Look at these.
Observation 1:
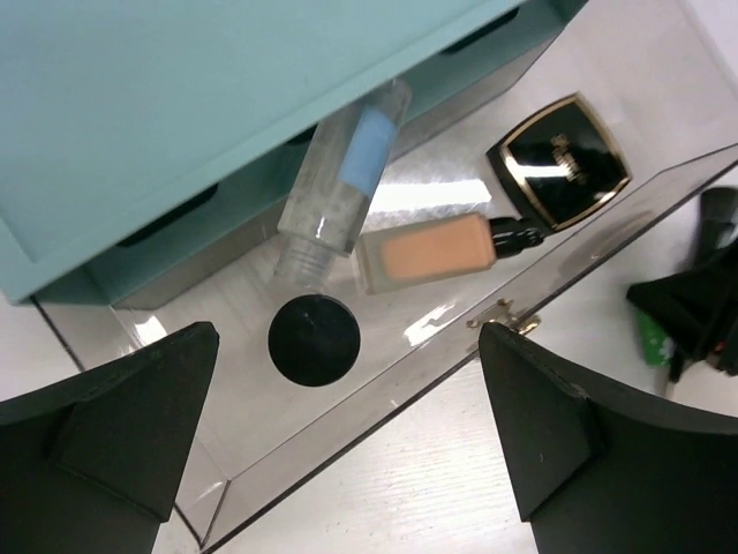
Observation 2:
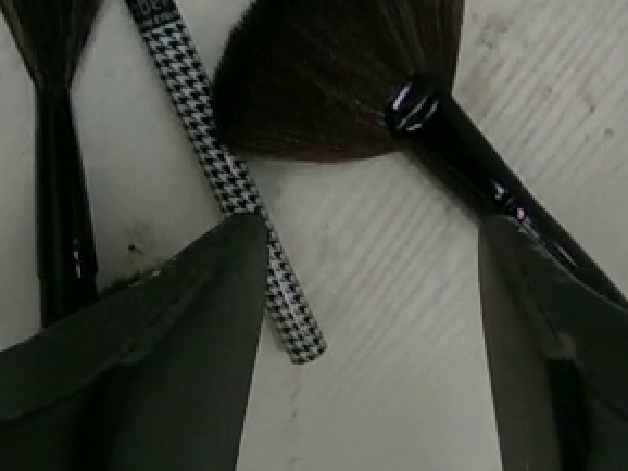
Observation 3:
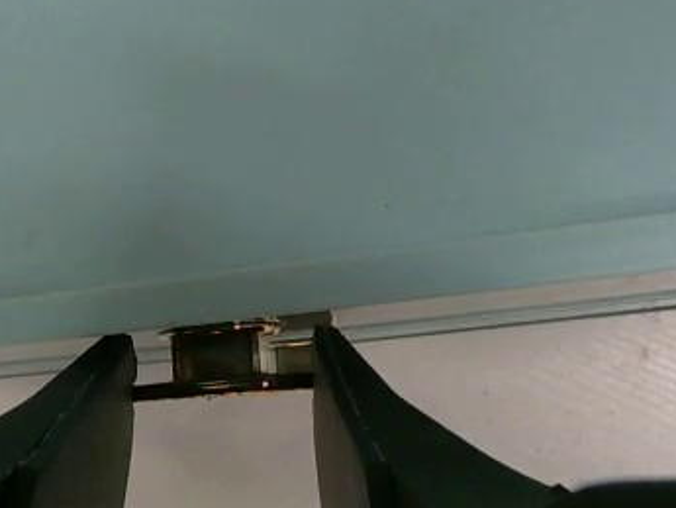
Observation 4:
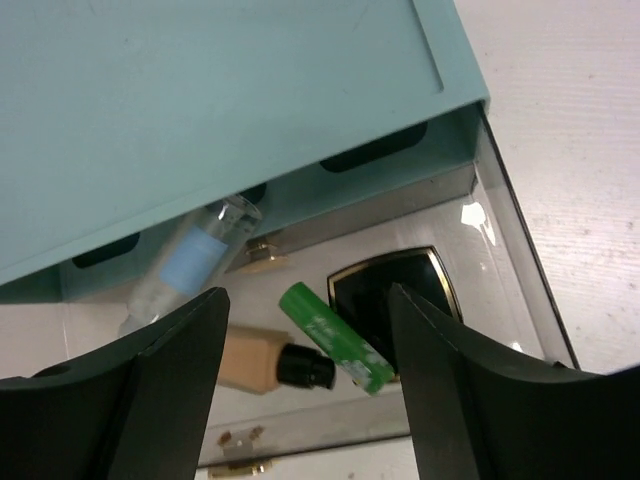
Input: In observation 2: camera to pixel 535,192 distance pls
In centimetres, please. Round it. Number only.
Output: 22
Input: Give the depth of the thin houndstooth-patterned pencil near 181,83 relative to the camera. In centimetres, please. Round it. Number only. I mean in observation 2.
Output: 19
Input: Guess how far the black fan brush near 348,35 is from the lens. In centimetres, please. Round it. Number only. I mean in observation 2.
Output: 19
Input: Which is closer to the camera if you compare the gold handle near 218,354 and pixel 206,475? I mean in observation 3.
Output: gold handle near 218,354
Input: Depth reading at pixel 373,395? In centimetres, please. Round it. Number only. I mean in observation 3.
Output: 11
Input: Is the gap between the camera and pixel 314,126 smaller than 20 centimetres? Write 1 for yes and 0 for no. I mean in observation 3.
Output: 1
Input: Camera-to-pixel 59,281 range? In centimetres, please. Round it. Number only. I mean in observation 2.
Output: 19
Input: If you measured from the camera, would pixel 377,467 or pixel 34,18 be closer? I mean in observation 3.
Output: pixel 377,467
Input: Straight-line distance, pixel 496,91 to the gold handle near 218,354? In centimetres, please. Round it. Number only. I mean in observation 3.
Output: 7
